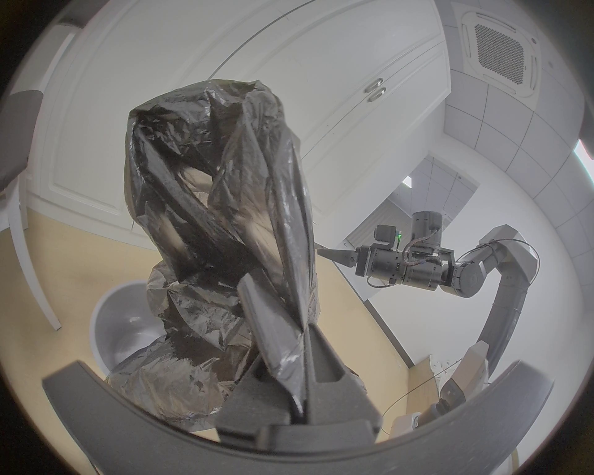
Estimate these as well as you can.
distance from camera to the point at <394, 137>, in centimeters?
Around 67.2 cm
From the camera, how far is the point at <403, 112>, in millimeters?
Around 570 mm
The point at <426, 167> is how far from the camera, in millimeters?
Around 2654 mm
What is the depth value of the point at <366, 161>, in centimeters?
Around 72.3 cm
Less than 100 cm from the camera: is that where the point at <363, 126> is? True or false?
True
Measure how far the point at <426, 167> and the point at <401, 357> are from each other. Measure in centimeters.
Around 354.8 cm
